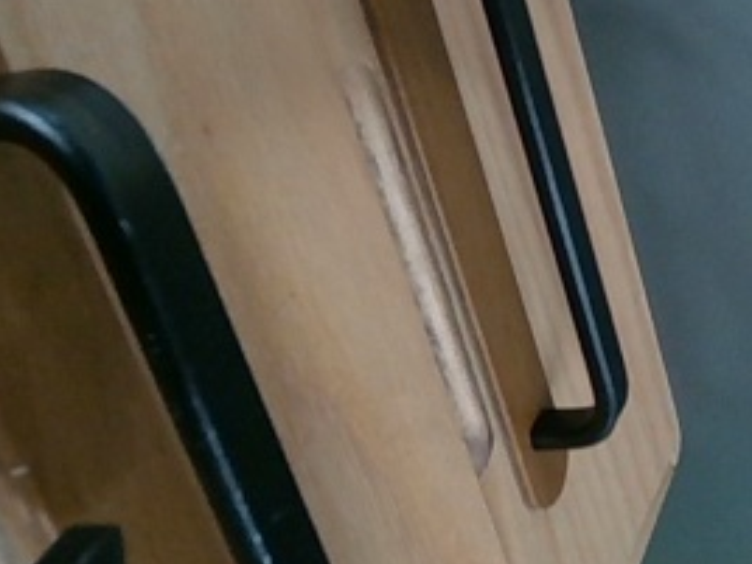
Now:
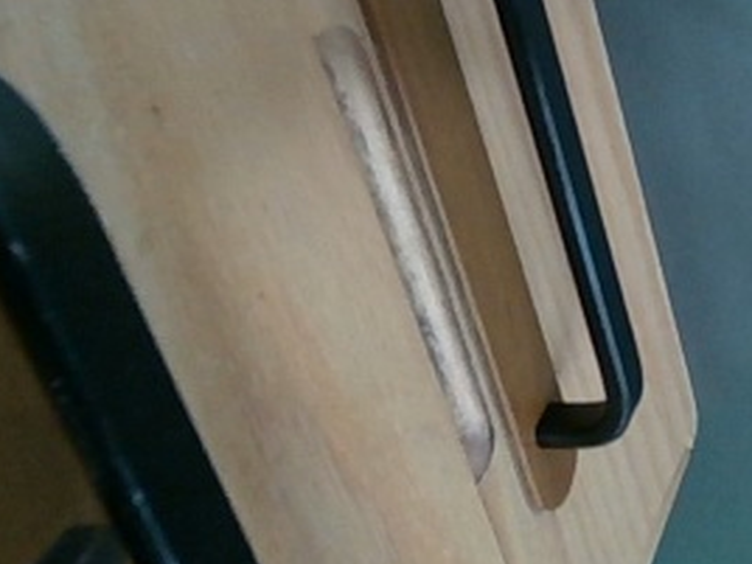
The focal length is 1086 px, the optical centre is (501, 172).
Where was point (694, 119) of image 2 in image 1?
[674, 153]
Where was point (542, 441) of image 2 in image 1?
[536, 444]
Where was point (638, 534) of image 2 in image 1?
[625, 540]
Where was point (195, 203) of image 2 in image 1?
[238, 211]
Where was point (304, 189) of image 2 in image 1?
[328, 204]
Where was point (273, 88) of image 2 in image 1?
[302, 115]
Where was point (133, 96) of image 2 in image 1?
[189, 118]
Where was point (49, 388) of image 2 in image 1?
[144, 342]
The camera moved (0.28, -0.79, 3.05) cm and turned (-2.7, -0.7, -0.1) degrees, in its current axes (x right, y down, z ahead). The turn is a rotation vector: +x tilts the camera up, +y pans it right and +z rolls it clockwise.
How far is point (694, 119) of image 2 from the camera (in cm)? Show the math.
Match in image 1: (674, 153)
Lens distortion: small
With the camera's turn undone = (674, 153) rotated by (2.7, 0.7, 0.1) degrees = (688, 102)
Parallax in y = 102 - 119 = -17 px
Pixels from centre = 102 - 172 = -70 px
Depth = (focal length * move down - pixels from centre * move ahead) / parallax = (1086 * (-0.79) - (-70) * 3.05) / (-17) = (-857.94 - (-213.5)) / (-17) = -644.44 / (-17) = 37.9 cm
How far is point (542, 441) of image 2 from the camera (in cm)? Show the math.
Match in image 1: (536, 444)
Lens distortion: small
With the camera's turn undone = (536, 444) rotated by (2.7, 0.7, 0.1) degrees = (548, 390)
Parallax in y = 390 - 441 = -51 px
Pixels from centre = 390 - 172 = 218 px
Depth = (focal length * move down - pixels from centre * move ahead) / parallax = (1086 * (-0.79) - 218 * 3.05) / (-51) = (-857.94 - 664.9) / (-51) = -1522.84 / (-51) = 29.9 cm
